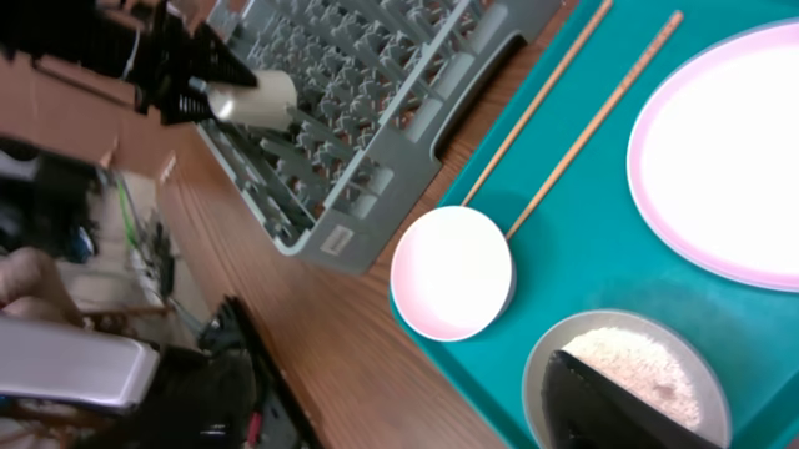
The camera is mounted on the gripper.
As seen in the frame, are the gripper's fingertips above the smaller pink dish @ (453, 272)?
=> no
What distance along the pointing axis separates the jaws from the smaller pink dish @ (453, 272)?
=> 11 inches
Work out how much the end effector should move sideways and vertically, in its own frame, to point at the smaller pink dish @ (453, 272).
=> right 2 inches and down 5 inches
